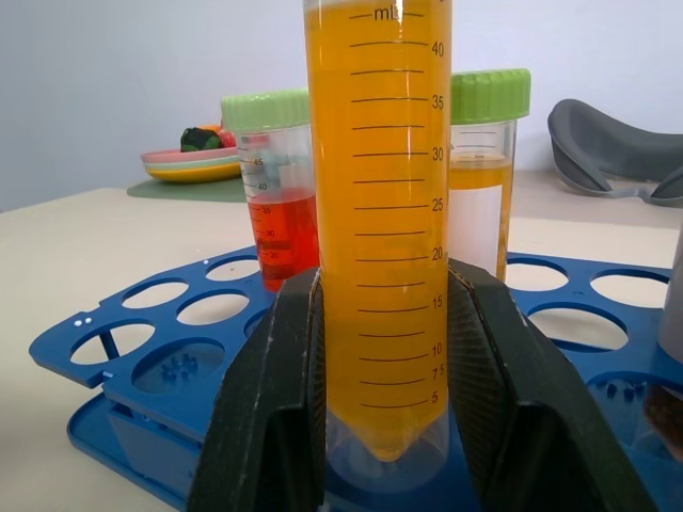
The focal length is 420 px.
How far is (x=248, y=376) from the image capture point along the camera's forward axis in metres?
0.062

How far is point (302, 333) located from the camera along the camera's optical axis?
6.9cm

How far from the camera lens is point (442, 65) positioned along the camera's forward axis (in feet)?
0.250

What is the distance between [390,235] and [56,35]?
100.9 cm

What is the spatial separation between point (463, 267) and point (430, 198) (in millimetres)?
19

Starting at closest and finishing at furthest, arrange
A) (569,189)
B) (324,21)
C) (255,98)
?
(324,21)
(255,98)
(569,189)

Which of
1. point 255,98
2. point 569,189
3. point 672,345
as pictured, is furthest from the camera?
point 569,189

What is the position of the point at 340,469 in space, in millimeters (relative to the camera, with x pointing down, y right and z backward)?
(49, 1, -96)

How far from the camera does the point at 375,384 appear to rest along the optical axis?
8.7cm

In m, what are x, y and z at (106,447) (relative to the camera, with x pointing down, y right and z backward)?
(0.071, -0.083, -0.152)

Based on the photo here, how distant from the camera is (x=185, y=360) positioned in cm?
14.1

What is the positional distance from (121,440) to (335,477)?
79 millimetres

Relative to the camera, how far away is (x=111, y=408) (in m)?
0.131

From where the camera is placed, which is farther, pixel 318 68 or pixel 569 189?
pixel 569 189

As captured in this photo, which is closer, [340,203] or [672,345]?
[340,203]

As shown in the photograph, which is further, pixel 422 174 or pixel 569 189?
pixel 569 189

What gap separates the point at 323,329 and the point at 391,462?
0.114ft

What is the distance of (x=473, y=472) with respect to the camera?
2.80 inches

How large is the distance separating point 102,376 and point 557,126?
1.530ft

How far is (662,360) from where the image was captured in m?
0.112

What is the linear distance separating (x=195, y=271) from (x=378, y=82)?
0.510 feet

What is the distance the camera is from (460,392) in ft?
0.259

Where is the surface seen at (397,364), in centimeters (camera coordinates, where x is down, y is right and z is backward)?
(2.2, 1.3, -8.5)
